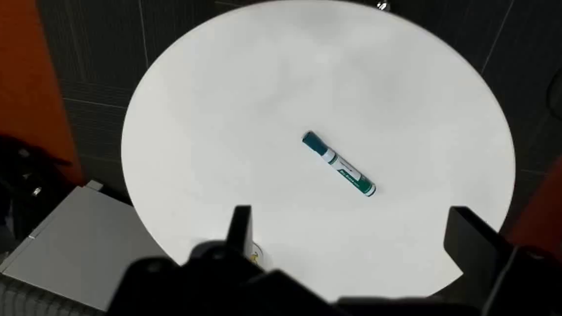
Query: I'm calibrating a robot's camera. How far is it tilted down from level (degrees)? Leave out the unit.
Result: 57
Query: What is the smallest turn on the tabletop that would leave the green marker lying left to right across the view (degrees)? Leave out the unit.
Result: 41
